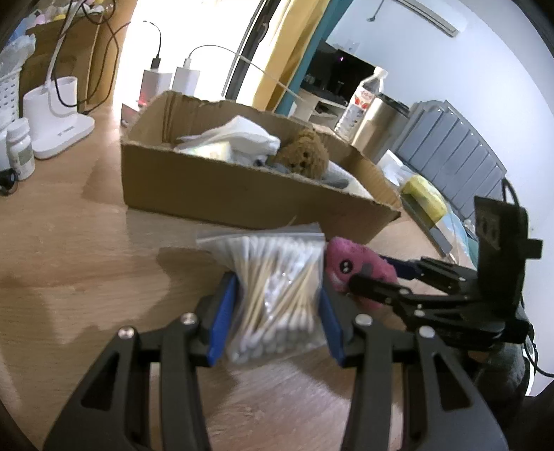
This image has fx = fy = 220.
Is it more than 40cm from the camera to point [334, 269]?
no
Is it more than 20cm from the camera to point [149, 161]?
no
Is it more than 6cm from the camera to point [415, 320]?
yes
Is it more than 50cm from the camera to point [299, 48]?
yes
